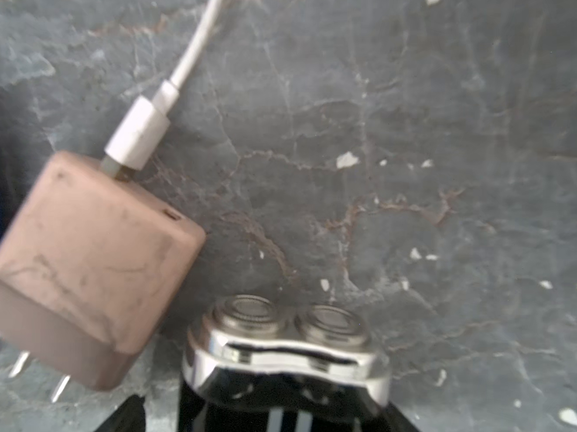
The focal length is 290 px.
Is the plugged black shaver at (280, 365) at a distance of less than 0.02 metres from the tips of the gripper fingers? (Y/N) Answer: N
